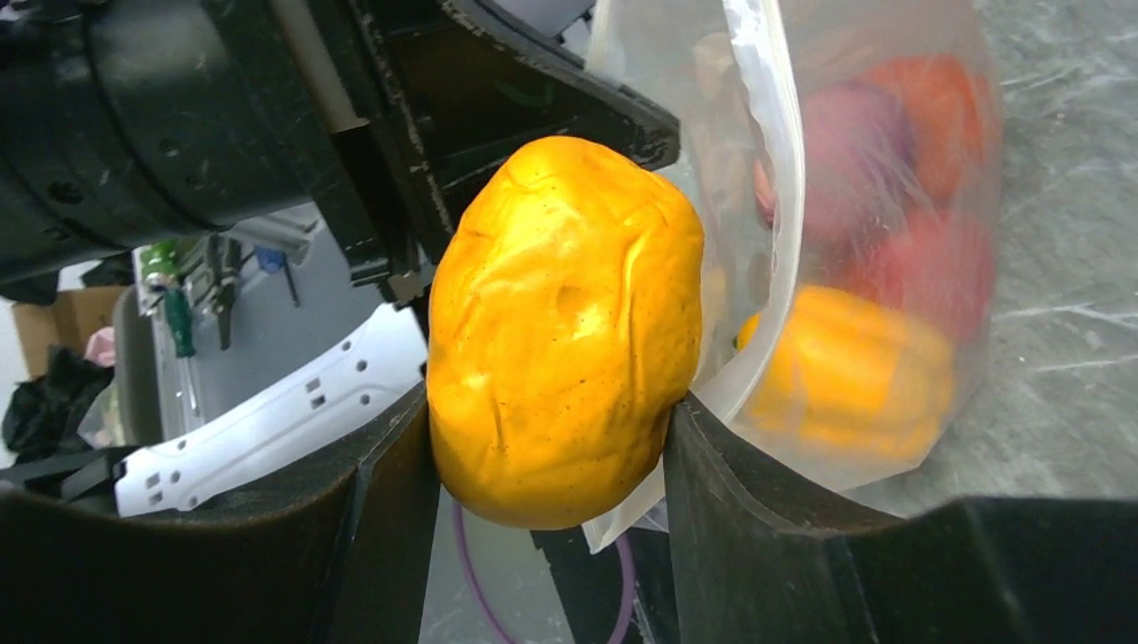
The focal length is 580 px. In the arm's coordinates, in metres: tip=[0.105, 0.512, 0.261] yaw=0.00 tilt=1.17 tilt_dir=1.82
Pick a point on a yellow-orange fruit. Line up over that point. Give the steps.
Yellow-orange fruit: at (564, 329)
Where the gripper would land: (557, 392)
Offset right in the picture ≈ 0.022 m
Offset up in the picture ≈ 0.008 m
Picture right, in the arm's axes = (cos(yaw), sin(yaw)) = (cos(0.00), sin(0.00)) = (1.000, 0.000)
Picture up, in the arm's axes = (-sin(yaw), cos(yaw)) = (0.000, 1.000)
Move = offset right × picture right + offset up × picture up = 0.022 × (1.000, 0.000) + 0.008 × (0.000, 1.000) = (0.022, 0.008) m
New position = tip + move = (0.105, 0.512) + (0.022, 0.008) = (0.127, 0.520) m
Length of the move = √(0.022² + 0.008²) = 0.023 m
Lined up already (within 0.02 m)? 0.023 ≥ 0.02, so no
